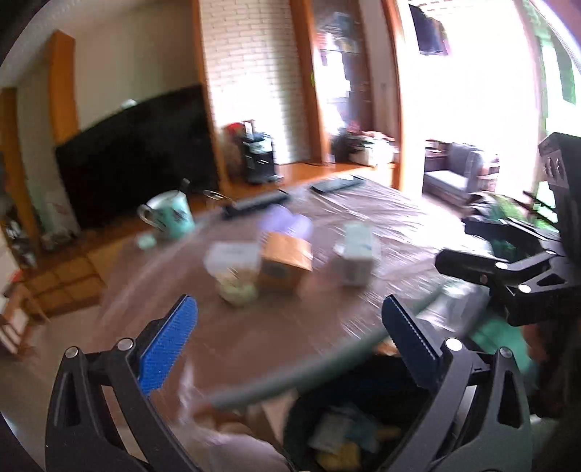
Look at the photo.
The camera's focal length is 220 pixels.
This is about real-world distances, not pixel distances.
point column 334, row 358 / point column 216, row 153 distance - 4.7 ft.
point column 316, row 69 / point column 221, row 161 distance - 3.4 ft.
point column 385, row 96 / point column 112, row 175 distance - 7.1 ft.
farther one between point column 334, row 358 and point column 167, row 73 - Point column 167, row 73.
